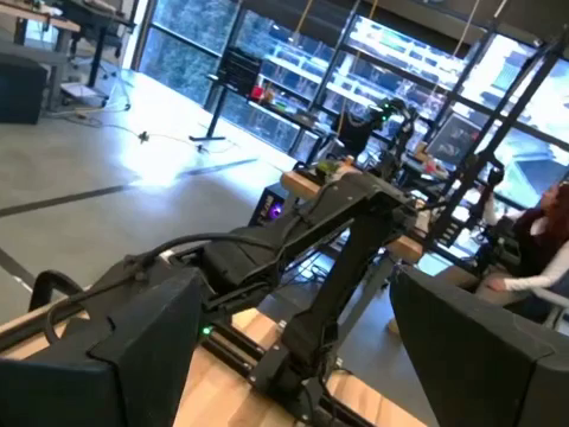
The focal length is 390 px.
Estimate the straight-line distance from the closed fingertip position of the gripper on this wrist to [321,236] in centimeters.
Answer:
32.7

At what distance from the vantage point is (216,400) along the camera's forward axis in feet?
2.025

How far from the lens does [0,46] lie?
2.630 m

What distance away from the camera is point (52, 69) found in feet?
10.170

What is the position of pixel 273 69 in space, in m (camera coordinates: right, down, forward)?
(-0.142, -1.721, 4.604)

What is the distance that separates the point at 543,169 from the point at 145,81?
190.72 inches

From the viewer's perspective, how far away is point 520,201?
14.184 feet

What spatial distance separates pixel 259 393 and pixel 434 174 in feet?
8.906

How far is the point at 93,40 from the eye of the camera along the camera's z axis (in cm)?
364.5

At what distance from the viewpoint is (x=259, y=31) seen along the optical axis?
4.572 metres

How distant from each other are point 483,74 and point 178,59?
140.46 inches

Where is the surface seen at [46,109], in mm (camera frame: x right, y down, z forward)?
(-2084, -910, 3226)

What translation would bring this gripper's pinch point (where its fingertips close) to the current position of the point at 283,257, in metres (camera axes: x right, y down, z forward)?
(-0.004, 0.026, 0.293)

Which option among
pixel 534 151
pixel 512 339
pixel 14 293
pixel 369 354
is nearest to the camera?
pixel 512 339

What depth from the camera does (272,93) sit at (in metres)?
4.328

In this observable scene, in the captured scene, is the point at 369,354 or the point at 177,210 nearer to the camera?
the point at 369,354

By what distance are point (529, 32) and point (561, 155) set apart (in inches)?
51.94

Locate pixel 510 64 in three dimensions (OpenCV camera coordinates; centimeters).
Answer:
(235.2, -155.4, 415.5)

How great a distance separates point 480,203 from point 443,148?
0.597 meters

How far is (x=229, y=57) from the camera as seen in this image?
165.65 inches

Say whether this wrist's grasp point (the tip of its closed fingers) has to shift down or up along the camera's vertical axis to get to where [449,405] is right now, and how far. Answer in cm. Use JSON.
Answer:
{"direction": "down", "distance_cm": 2.0}

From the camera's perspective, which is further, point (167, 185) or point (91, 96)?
point (91, 96)

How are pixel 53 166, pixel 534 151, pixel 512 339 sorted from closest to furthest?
pixel 512 339 < pixel 53 166 < pixel 534 151

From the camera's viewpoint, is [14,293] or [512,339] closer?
[512,339]

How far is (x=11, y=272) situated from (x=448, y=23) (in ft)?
14.782

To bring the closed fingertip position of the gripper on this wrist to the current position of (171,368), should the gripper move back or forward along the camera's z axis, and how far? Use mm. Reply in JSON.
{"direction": "back", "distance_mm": 29}

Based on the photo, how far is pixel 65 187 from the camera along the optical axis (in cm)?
243.9
